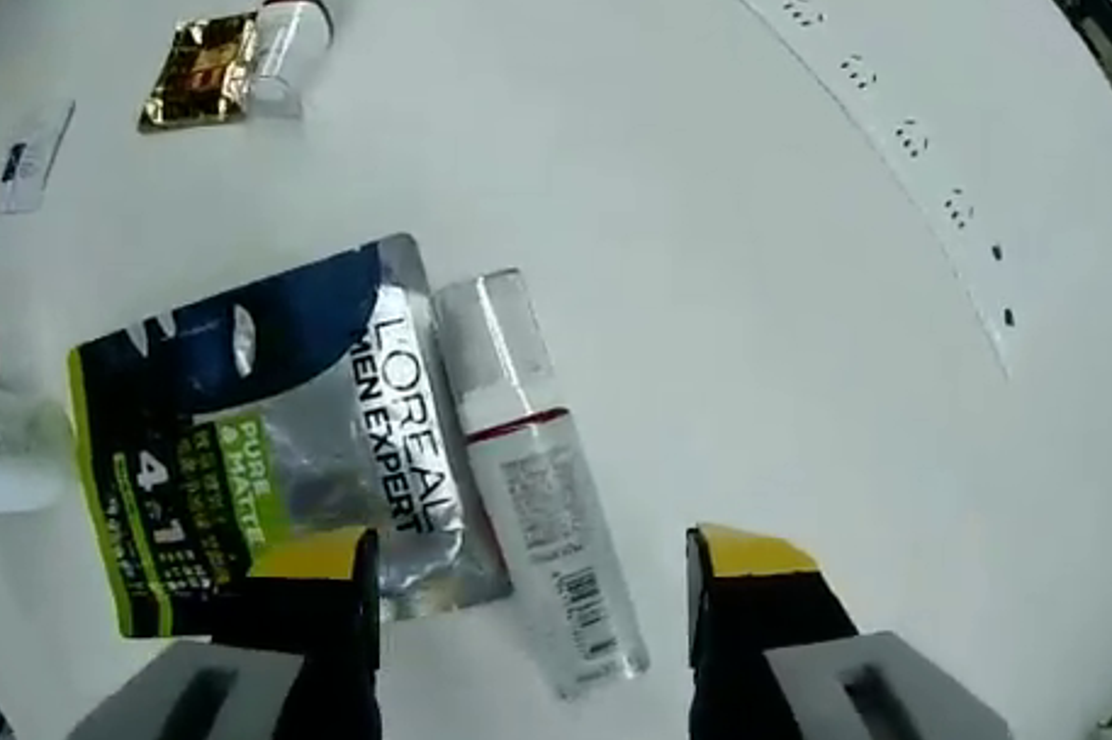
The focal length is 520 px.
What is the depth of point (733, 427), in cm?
15.6
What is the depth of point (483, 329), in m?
0.134
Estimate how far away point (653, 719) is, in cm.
13.0
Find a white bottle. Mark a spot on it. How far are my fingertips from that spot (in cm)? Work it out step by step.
Where the fingertips would meet: at (577, 516), depth ≈ 12.8 cm
White bottle: at (524, 444), depth ≈ 12.4 cm
Forward = object depth - fingertip depth = 12.4 - 12.8 = -0.4 cm
Right of the fingertips ≈ -1.4 cm
Down from the fingertips ≈ -2.1 cm
Straight-line distance = √(forward² + right² + down²) = √((-0.4)² + (-1.4)² + (-2.1)²) = 2.6 cm
